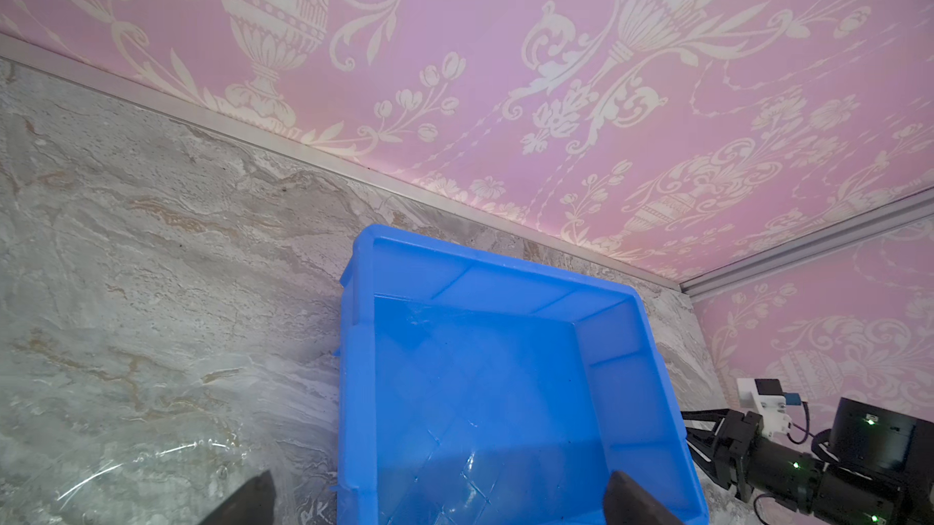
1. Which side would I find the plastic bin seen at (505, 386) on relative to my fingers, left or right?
right
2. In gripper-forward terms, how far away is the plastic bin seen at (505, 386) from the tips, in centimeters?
24.2
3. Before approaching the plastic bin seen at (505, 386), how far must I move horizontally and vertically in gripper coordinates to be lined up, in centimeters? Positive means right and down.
7.9, 17.3
